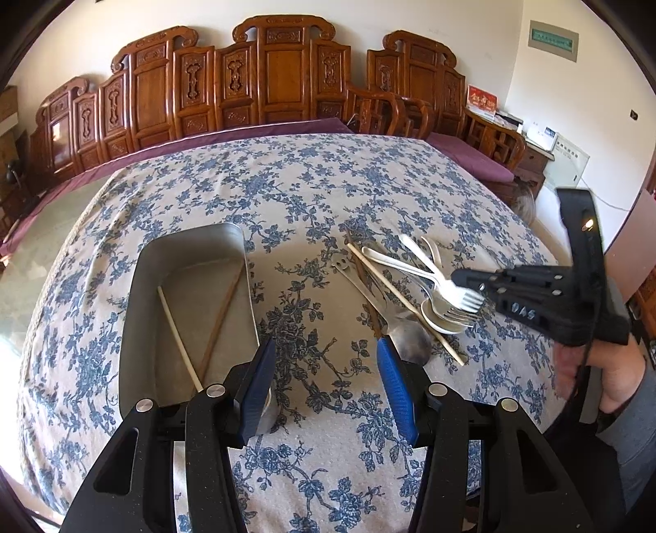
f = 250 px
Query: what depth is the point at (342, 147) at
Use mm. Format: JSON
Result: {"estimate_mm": 578}
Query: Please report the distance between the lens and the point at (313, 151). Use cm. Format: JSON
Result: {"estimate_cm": 54.4}
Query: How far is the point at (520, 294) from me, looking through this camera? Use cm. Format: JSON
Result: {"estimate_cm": 14.9}
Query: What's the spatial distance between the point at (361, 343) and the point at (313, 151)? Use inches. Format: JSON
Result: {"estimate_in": 18.9}
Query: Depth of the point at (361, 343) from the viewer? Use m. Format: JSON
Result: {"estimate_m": 0.237}
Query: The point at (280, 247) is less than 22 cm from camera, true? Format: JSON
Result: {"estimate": false}
